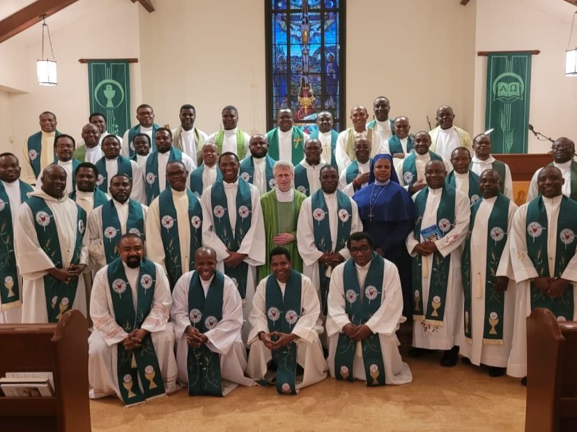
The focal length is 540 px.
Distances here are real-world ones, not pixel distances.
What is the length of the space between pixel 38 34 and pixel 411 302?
9.88 metres

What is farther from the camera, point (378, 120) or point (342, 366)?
point (378, 120)

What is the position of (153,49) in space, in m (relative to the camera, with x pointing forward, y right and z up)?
(11.93, -3.00, 3.70)

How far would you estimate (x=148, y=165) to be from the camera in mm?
6694

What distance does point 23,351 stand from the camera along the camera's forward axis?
2378mm

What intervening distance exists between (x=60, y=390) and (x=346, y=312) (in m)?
2.98

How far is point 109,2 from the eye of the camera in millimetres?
11130

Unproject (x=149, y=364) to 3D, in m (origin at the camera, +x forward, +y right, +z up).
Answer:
(4.46, -1.15, -1.23)

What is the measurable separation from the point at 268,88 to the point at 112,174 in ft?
20.4

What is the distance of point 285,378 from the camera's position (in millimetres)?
4536

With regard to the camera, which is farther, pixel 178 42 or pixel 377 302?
pixel 178 42

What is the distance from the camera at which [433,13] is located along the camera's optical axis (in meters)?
11.7

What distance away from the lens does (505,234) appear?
4.92 metres

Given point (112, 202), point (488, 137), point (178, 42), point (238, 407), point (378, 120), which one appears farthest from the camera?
point (178, 42)

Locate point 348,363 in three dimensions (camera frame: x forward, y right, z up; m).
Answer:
(4.75, 0.53, -1.31)

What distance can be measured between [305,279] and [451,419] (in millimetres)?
1657

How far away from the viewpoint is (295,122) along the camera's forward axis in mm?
12217

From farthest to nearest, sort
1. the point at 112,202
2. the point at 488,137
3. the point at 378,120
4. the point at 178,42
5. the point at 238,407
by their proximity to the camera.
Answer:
the point at 178,42 → the point at 378,120 → the point at 488,137 → the point at 112,202 → the point at 238,407

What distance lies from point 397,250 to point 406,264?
0.17 metres

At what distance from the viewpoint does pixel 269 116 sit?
12.1m

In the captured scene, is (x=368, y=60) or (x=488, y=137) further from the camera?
(x=368, y=60)

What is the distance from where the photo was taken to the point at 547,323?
7.52ft

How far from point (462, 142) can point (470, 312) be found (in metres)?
3.18
